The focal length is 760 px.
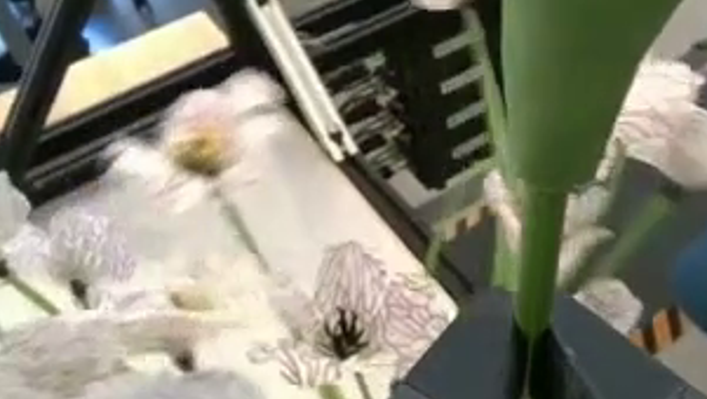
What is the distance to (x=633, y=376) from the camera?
0.242 feet

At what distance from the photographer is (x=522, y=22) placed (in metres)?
0.076

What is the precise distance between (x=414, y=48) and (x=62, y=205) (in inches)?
12.38

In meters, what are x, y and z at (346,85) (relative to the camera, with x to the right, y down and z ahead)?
(-0.004, -0.099, 0.665)

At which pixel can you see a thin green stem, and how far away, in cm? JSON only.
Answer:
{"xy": [543, 254], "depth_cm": 9.2}

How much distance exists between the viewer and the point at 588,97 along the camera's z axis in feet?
0.258

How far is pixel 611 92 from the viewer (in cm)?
7.8

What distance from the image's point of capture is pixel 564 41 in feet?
0.244

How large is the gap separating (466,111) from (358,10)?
0.140 m

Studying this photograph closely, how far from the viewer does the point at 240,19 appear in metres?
0.590

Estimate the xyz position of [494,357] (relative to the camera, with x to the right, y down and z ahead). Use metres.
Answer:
(0.015, 0.017, 0.080)

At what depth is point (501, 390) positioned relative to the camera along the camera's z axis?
0.239 ft

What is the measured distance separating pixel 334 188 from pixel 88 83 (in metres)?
0.263

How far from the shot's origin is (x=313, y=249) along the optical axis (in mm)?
511

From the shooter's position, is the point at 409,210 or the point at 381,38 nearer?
the point at 409,210
